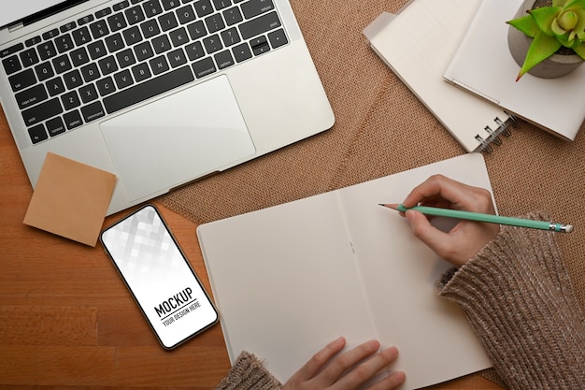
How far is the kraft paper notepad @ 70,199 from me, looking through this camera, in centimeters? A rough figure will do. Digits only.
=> 90
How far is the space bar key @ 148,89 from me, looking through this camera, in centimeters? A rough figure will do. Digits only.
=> 89
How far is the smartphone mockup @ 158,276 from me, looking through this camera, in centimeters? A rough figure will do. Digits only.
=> 90
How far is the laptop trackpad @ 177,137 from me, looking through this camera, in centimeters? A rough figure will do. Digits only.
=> 89
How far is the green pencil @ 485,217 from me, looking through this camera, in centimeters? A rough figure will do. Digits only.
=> 83
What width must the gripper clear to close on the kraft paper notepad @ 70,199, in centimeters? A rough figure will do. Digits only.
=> 9
